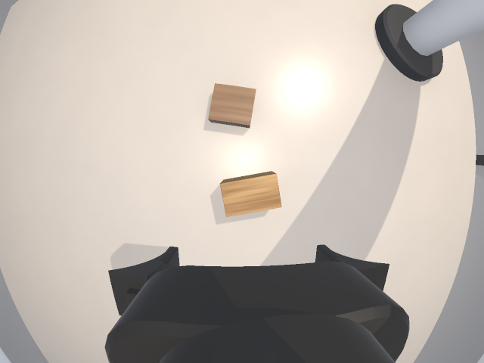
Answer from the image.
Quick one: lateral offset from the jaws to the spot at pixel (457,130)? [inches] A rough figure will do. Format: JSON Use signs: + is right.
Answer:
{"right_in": 10}
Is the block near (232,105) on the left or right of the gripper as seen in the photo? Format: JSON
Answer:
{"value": "left"}
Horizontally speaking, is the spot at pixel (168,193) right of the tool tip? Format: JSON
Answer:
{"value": false}
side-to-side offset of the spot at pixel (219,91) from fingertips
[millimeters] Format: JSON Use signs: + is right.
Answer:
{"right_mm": -21}
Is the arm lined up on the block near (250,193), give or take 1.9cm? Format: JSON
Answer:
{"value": false}
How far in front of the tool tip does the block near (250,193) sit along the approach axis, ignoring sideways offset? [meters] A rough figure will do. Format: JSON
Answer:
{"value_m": 0.01}
